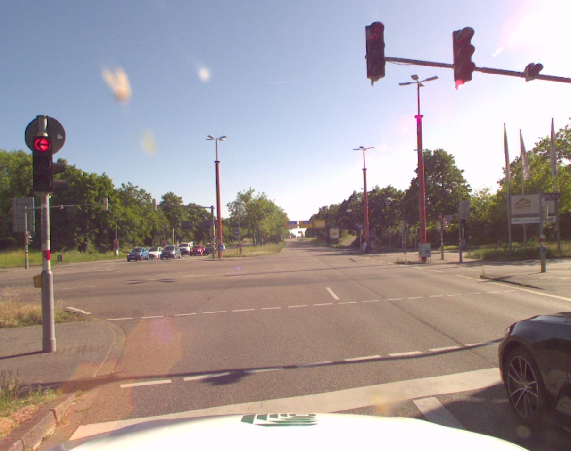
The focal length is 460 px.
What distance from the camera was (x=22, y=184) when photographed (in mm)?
74895

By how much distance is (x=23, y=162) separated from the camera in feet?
254

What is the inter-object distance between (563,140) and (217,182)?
104 feet

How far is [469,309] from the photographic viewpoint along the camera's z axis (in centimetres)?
1032

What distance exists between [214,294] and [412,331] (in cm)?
738

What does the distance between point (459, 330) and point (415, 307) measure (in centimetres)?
278

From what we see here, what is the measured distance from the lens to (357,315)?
31.8 feet

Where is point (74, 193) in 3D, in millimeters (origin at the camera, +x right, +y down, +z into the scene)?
(-29414, -4239, 62690)

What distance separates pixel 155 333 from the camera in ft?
26.2

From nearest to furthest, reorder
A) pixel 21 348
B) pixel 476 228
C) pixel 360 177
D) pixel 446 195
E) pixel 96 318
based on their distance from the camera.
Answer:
1. pixel 21 348
2. pixel 96 318
3. pixel 360 177
4. pixel 446 195
5. pixel 476 228

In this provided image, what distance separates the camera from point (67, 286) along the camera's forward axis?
18.1 meters

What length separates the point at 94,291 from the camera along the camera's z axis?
15.2 m

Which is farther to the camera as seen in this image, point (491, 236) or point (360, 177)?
point (491, 236)

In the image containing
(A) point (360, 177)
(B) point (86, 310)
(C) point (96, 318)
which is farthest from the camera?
(A) point (360, 177)

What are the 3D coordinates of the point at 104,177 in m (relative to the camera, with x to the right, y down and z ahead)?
(-26.41, -6.76, 65.97)

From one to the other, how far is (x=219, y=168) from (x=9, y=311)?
39.7 m

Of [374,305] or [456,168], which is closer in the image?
[374,305]

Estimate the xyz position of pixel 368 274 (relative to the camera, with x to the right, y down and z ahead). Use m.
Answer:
(3.68, 2.21, 20.51)

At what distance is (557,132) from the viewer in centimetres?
3436

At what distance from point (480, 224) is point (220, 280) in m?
58.5

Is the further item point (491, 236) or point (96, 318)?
point (491, 236)

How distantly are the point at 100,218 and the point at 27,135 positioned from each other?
6224 cm

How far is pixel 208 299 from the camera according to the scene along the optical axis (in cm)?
1282
